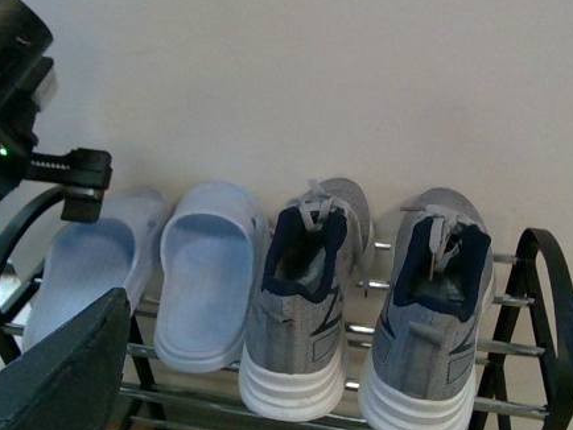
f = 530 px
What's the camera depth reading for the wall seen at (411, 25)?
approximately 476 mm

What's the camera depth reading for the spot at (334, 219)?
approximately 406 mm

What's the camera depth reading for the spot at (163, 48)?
approximately 534 mm

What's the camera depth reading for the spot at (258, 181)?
approximately 596 mm

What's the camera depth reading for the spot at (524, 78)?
approximately 481 mm

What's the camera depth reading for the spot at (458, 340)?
approximately 351 mm

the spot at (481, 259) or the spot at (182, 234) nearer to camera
the spot at (481, 259)

